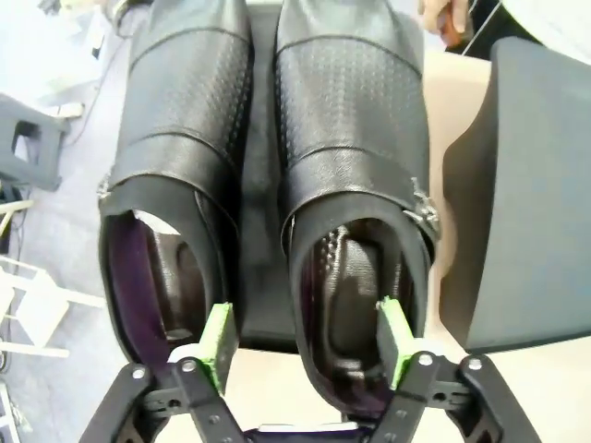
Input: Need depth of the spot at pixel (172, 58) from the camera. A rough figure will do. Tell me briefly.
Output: 165mm.
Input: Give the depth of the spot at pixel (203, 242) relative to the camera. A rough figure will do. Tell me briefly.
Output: Somewhere near 142mm.
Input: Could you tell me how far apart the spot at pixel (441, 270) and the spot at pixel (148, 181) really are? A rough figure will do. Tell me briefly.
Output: Around 273mm.
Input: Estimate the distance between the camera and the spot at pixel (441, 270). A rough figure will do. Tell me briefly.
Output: About 301mm.
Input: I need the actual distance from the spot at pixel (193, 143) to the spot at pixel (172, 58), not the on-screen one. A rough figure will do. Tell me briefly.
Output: Close to 66mm.
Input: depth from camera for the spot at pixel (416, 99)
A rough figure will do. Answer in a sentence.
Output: I'd say 169mm.
